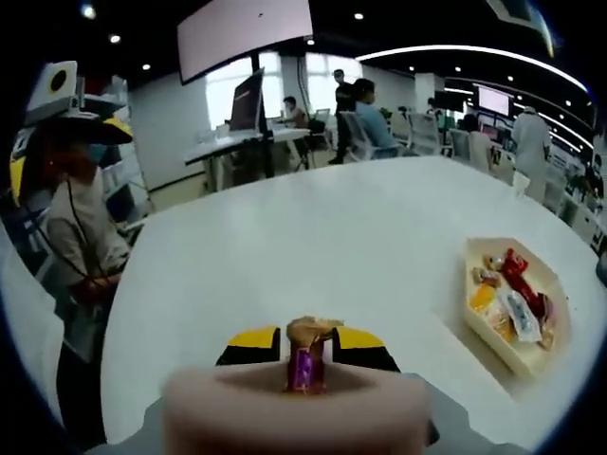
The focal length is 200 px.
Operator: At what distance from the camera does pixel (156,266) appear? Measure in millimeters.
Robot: 240 millimeters.
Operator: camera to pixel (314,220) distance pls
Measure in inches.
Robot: 12.5 inches.
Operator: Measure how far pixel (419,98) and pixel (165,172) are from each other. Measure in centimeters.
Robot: 678.0 centimeters.
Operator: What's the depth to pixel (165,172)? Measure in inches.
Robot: 131.8 inches.
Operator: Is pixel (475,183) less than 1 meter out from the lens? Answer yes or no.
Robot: Yes.
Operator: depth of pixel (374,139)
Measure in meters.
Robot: 1.502 meters.
